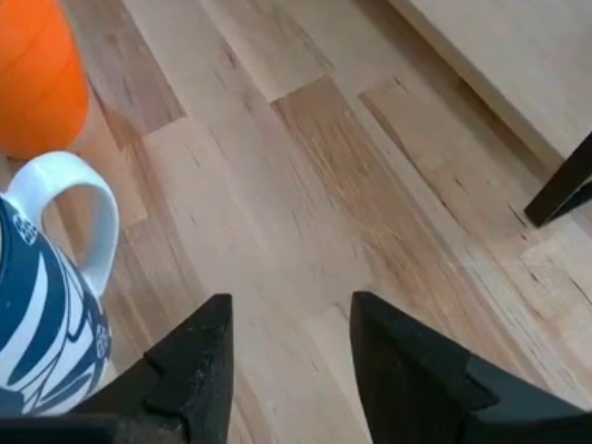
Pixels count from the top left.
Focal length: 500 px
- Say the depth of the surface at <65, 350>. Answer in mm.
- roughly 170 millimeters
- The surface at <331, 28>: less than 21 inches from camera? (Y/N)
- Y
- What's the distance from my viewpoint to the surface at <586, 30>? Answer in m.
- roughly 0.235 meters
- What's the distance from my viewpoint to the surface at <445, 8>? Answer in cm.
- roughly 24.7 centimeters
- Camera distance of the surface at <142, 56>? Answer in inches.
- roughly 12.1 inches
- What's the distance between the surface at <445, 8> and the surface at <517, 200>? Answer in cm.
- roughly 9.8 centimeters
